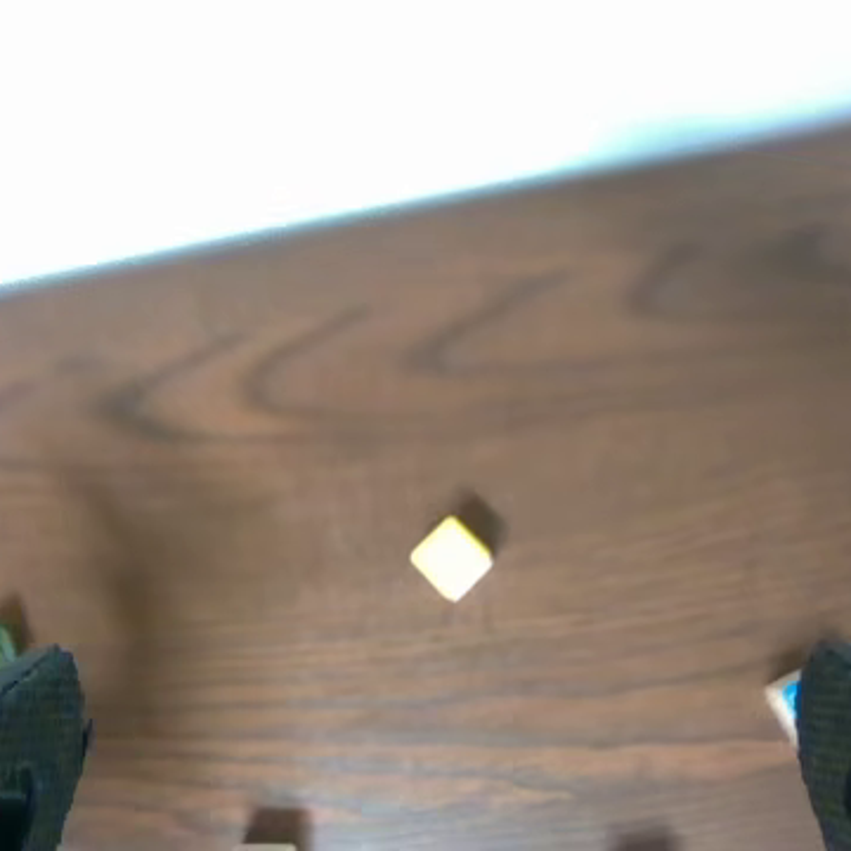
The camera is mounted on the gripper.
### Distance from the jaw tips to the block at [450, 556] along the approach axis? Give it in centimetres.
26.1 centimetres

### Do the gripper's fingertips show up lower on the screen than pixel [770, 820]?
no

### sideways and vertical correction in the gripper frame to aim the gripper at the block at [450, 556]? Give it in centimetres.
right: 0.9 centimetres, down: 15.7 centimetres

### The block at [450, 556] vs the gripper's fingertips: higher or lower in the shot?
higher

